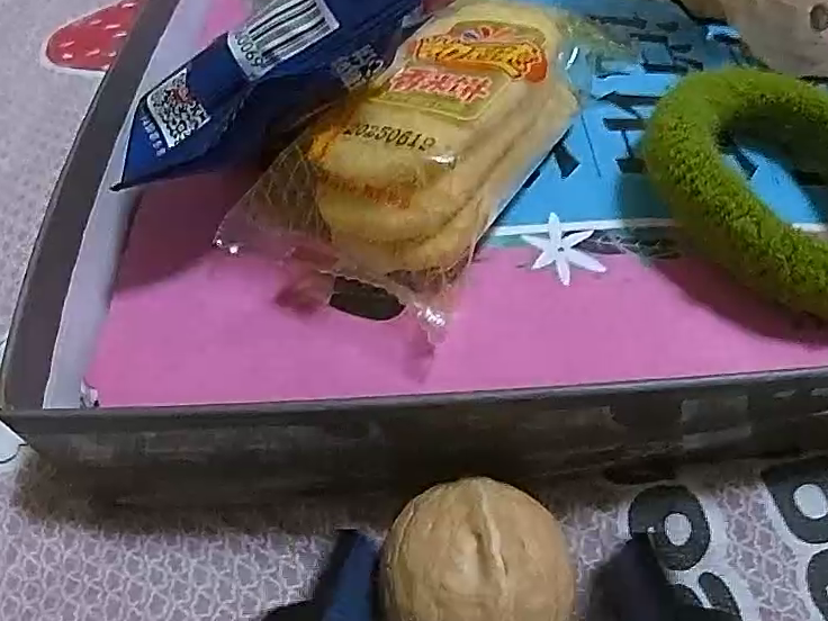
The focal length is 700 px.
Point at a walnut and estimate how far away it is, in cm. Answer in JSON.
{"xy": [478, 579], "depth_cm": 10.2}
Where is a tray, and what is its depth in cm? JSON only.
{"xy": [569, 425], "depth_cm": 11.3}
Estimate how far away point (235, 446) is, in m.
0.107
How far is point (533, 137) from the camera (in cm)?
15.6
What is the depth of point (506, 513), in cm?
10.9
